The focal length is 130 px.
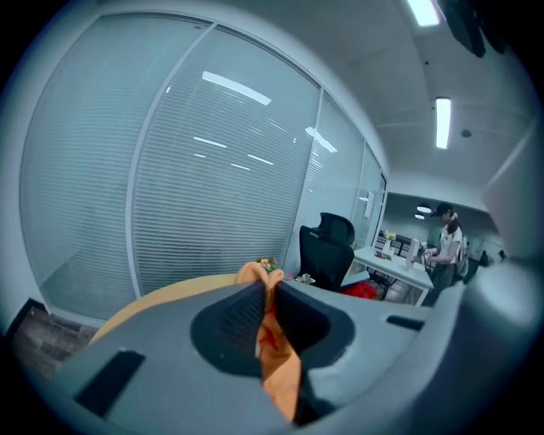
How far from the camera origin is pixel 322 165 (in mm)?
1085

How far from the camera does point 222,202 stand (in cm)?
72.3

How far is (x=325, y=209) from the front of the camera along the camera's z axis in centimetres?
123.3

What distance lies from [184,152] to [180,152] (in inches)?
0.88

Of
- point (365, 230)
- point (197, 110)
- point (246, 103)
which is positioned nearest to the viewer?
point (197, 110)

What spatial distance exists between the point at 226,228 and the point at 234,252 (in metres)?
0.178

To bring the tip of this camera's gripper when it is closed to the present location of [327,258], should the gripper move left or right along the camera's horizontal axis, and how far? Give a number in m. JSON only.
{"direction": "right", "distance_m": 0.355}

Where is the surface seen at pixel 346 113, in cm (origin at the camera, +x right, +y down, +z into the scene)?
(90.6, -124.4, 114.9)

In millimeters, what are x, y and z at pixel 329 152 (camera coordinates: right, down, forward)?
(572, -631, 1108)

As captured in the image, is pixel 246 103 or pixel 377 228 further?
pixel 377 228

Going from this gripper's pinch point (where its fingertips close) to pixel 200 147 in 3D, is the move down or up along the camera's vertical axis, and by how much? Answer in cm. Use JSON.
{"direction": "up", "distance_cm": 43.0}

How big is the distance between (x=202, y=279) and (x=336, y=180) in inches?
55.94

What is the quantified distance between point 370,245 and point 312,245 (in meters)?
2.839

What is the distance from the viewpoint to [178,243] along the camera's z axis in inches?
24.64

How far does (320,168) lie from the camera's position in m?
1.075

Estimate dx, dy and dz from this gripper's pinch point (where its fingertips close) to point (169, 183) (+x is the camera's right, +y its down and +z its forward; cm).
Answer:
(-53.0, -22.9, 44.1)

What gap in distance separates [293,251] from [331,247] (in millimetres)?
435

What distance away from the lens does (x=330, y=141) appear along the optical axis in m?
1.087

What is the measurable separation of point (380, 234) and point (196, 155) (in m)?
4.216

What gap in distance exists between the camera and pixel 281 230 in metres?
1.003

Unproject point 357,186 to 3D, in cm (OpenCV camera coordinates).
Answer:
(121.5, -42.9, 157.1)

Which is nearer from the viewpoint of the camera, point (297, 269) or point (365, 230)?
point (297, 269)

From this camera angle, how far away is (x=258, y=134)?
0.737m

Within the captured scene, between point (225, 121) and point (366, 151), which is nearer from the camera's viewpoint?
point (225, 121)

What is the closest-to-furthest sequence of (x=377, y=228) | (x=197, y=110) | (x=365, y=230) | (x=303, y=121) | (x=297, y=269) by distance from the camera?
(x=197, y=110) < (x=303, y=121) < (x=297, y=269) < (x=365, y=230) < (x=377, y=228)

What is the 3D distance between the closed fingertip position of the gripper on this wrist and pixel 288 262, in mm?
1067

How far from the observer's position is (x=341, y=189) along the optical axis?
1341mm
